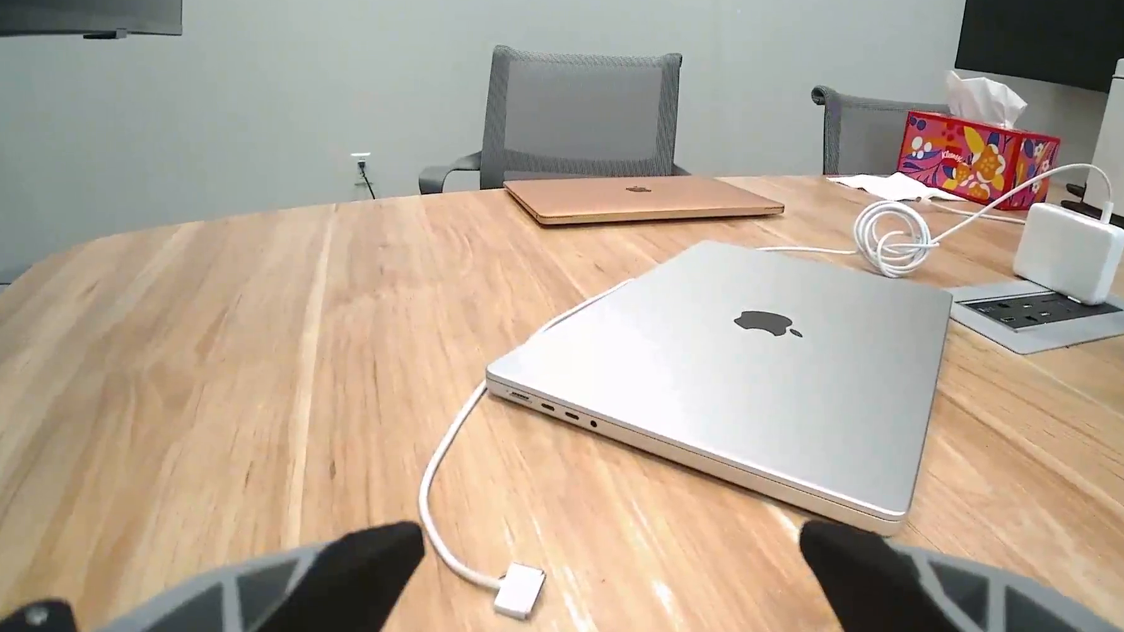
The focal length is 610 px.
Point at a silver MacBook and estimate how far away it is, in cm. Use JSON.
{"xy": [780, 376], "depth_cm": 33.9}
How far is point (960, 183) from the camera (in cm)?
94.2
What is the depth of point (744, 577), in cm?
23.1
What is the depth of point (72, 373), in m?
0.340
